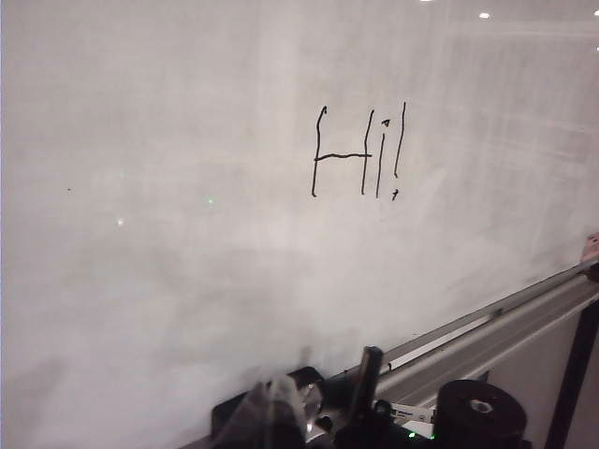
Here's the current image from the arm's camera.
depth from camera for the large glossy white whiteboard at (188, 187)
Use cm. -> 33.8 cm
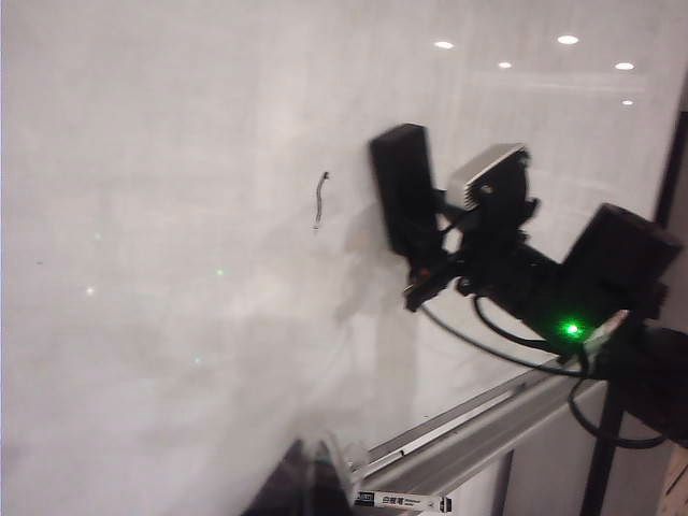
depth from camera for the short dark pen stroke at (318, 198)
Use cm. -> 42.9 cm
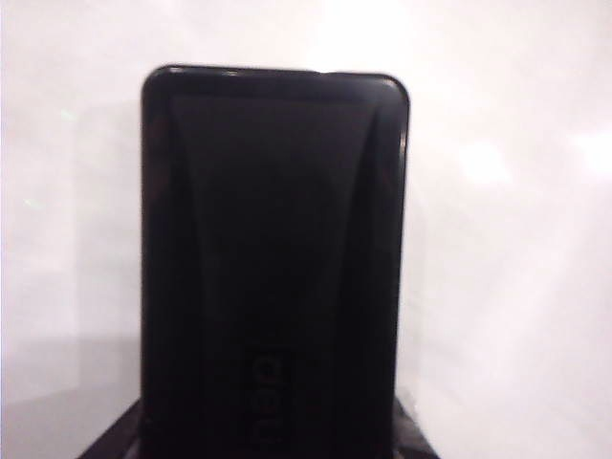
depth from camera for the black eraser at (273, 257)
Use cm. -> 8.5 cm
